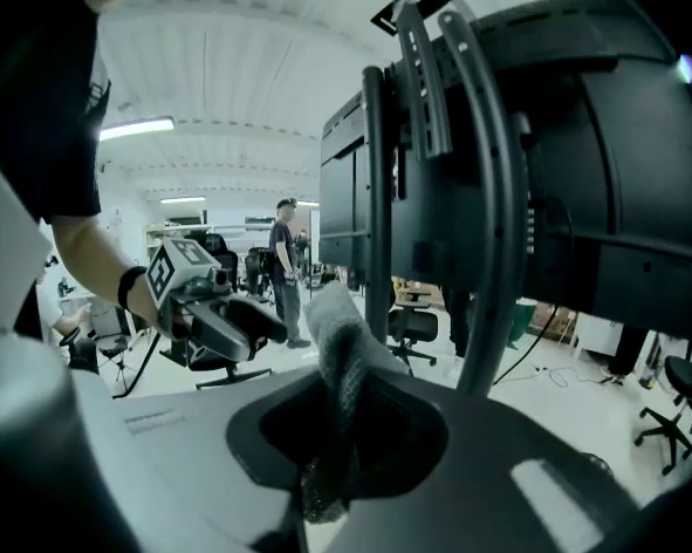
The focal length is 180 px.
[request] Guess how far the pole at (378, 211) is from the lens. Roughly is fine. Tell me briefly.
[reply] Roughly 0.31 metres.
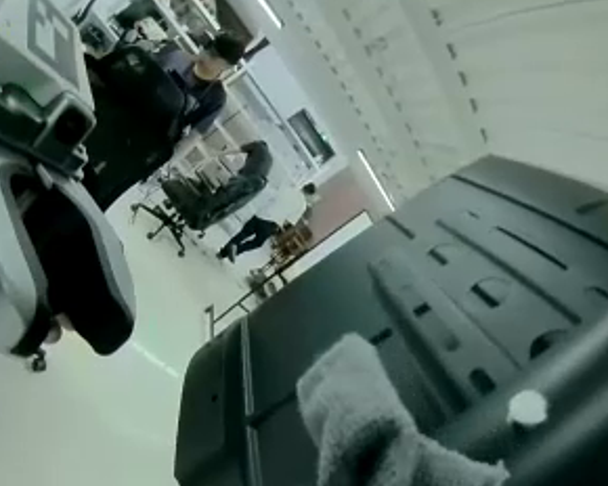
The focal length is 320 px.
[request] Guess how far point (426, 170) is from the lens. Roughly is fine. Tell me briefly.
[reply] Roughly 4.07 metres.
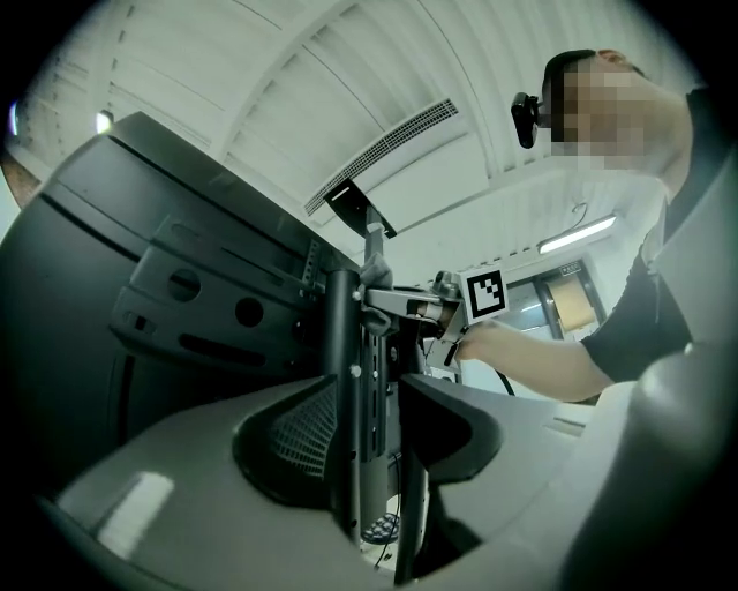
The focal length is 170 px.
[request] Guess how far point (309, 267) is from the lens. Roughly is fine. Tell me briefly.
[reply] Roughly 0.31 metres.
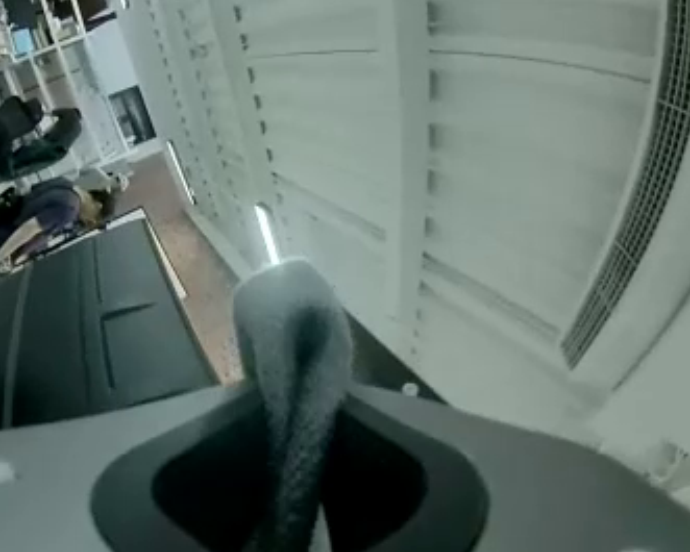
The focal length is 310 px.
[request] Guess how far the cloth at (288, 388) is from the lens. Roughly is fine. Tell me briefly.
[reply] Roughly 0.09 metres.
